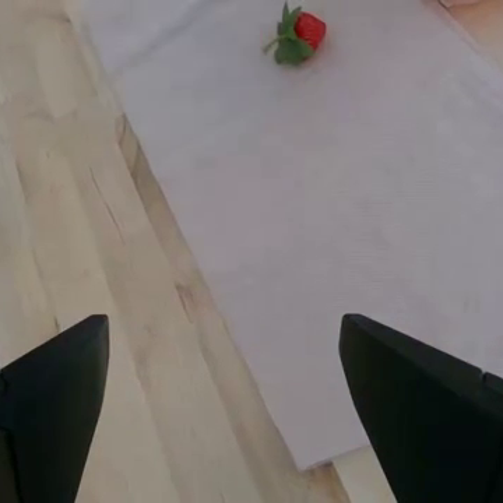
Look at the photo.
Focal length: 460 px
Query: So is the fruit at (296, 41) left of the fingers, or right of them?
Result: Should be right.
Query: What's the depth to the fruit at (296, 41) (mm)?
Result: Estimated at 317 mm.
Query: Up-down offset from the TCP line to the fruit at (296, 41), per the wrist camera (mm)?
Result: That's 85 mm up, gripper frame.
